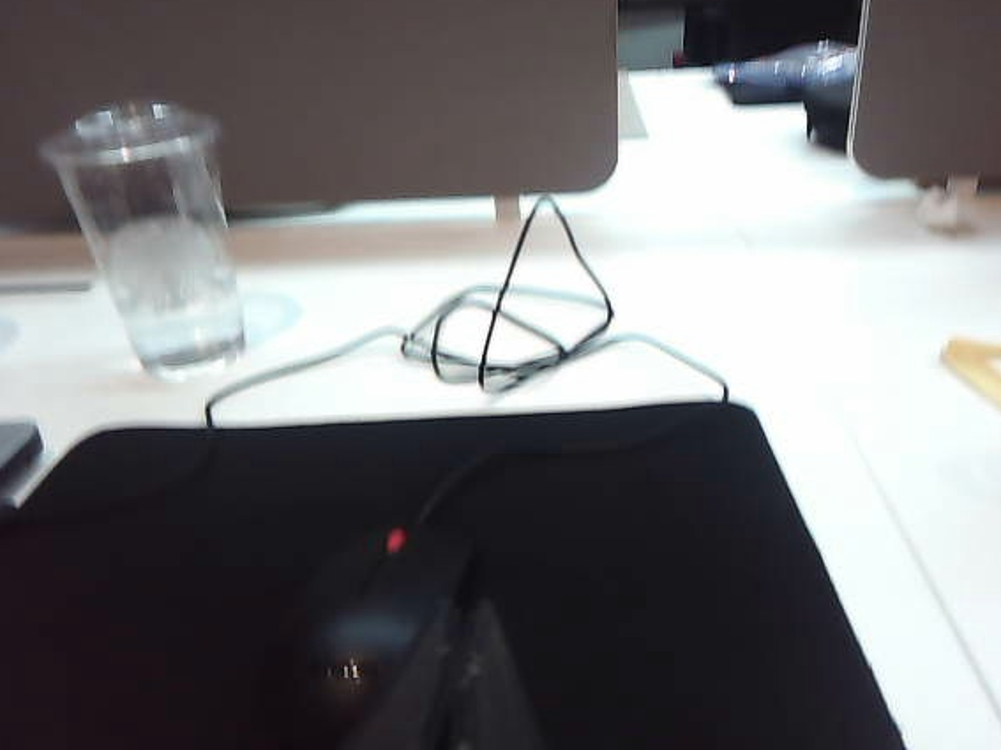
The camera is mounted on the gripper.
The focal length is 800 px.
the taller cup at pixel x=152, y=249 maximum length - 6.5 inches.
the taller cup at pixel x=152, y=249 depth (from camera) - 17.8 inches.
